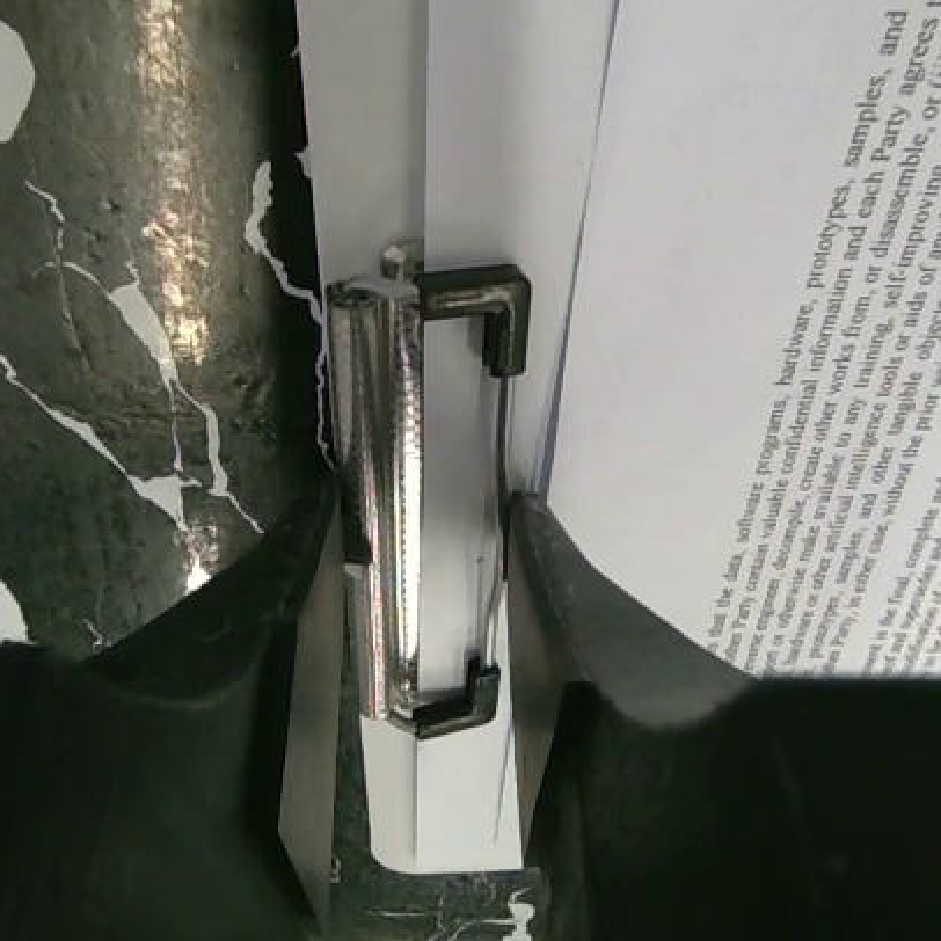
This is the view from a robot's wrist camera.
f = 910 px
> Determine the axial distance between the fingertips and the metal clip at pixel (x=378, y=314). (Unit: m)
0.007
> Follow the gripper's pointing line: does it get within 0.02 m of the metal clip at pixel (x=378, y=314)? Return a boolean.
false
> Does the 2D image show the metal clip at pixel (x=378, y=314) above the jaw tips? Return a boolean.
true
